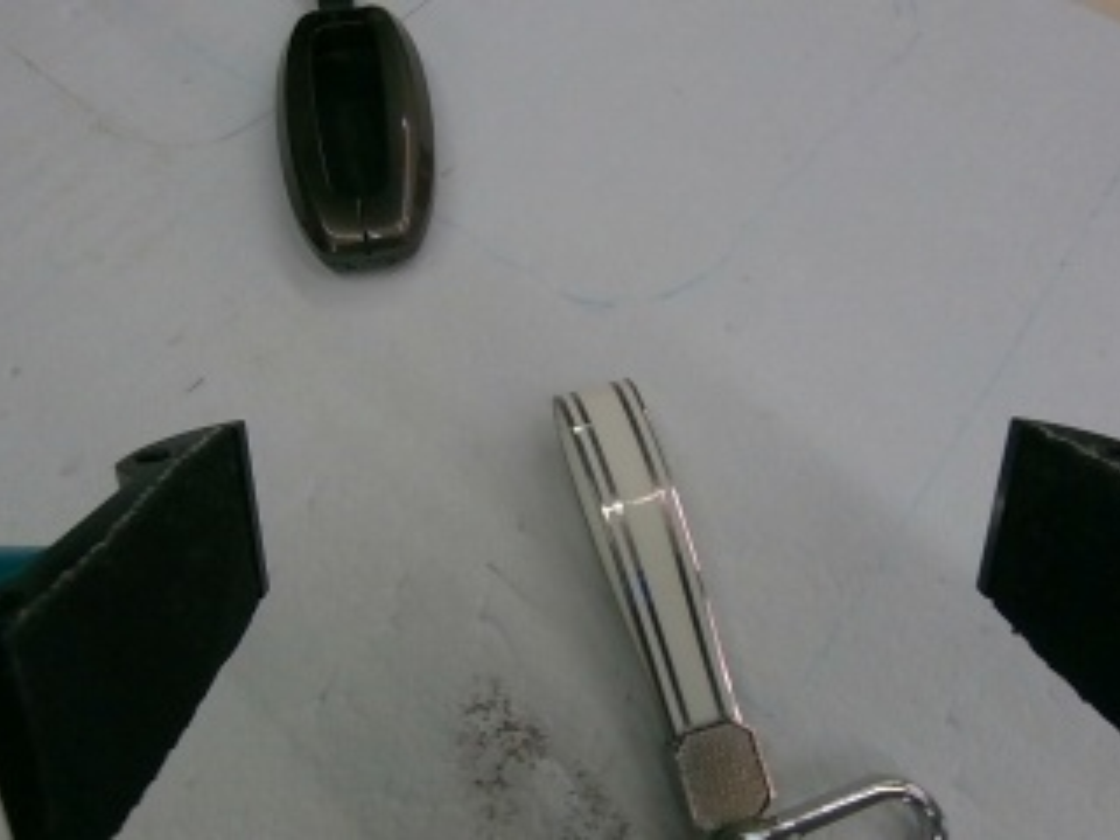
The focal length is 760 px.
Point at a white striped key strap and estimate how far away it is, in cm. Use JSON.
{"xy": [645, 561], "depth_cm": 14.9}
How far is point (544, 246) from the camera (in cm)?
20.2
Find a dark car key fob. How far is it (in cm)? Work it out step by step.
Location: (358, 134)
Edge pixels: (281, 136), (432, 136)
Size in pixels = 432 - 281 = 151 px
Actual size ≈ 3.9 cm
Distance = focal length * actual size / size in pixels = 760 * 3.9 / 151 = 19.6 cm
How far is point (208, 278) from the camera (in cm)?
19.4
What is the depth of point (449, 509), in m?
0.169
